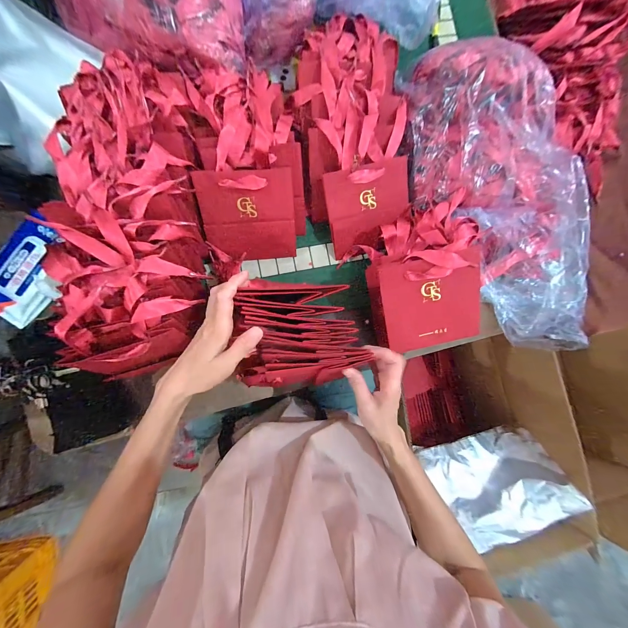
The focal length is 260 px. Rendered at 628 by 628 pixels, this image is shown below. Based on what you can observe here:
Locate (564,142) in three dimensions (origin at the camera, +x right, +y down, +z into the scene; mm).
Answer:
(460, -315, 484)

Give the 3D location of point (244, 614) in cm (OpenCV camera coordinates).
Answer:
(-4.8, 20.8, 18.2)

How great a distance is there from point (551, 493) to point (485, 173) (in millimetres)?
698

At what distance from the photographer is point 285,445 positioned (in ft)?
1.171

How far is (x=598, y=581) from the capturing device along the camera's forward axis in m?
0.952

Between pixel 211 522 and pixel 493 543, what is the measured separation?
703 millimetres

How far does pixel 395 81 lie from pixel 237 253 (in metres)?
0.397

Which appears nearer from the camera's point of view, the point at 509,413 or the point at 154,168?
the point at 154,168

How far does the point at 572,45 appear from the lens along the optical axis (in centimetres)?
45.7

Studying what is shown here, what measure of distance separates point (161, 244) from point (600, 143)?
0.805 metres

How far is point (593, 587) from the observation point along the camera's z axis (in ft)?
3.127

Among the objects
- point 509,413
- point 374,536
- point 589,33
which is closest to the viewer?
point 374,536

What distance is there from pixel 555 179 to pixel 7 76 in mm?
762

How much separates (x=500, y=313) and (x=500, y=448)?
46.6 cm

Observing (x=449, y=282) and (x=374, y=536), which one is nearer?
(x=374, y=536)

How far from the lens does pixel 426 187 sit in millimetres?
442

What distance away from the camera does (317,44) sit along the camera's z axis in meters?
0.394

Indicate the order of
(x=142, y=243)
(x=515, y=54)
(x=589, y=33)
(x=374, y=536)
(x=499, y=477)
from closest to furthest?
(x=374, y=536)
(x=142, y=243)
(x=515, y=54)
(x=589, y=33)
(x=499, y=477)

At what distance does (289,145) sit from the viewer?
381 millimetres

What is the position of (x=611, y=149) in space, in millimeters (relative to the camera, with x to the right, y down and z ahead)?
(587, -325, 521)

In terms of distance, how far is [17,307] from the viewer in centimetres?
39.7

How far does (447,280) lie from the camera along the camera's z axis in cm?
37.1

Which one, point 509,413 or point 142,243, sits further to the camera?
point 509,413
